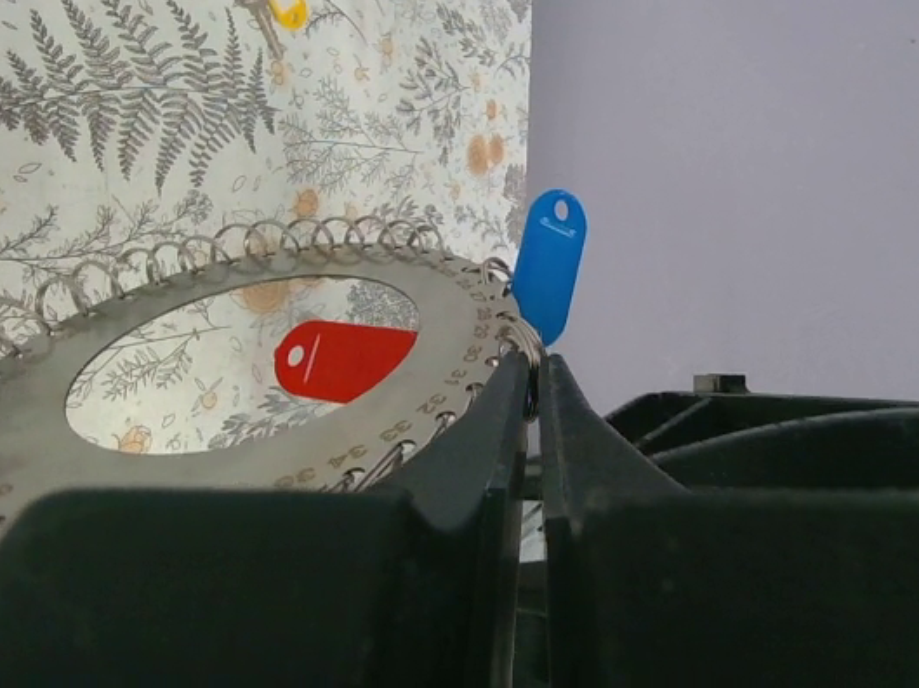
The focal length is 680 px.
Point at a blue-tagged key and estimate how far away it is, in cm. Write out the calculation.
Position in the image: (548, 266)
Edges: (518, 259), (578, 273)
Apparent size = sqrt((578 - 518)**2 + (273 - 259)**2) = 62 px
Physical size ~ 1.8 cm
Depth = focal length * physical size / apparent size = 680 * 1.8 / 62 = 19.7 cm
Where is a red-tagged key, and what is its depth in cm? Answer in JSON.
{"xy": [339, 358], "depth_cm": 21.4}
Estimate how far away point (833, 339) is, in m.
0.704
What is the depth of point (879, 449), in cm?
15.6
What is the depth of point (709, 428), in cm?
20.6
